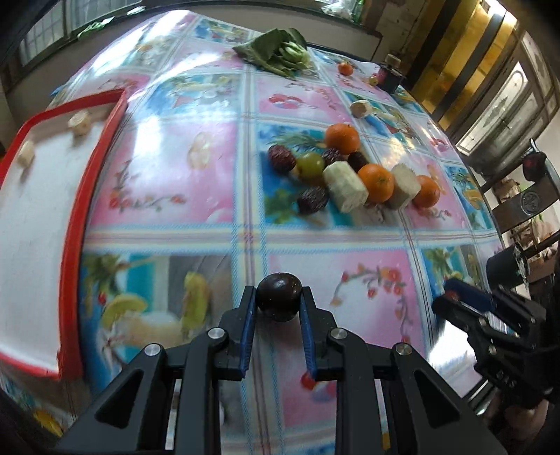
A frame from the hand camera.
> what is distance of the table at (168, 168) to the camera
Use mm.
~162 mm
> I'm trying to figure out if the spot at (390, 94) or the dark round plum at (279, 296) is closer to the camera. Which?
The dark round plum at (279, 296)
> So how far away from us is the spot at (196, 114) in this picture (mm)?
~198 mm
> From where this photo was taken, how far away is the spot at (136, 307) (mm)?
~112 mm
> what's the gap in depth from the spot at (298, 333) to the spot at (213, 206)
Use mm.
~27 mm
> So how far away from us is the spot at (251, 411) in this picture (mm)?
~99 mm
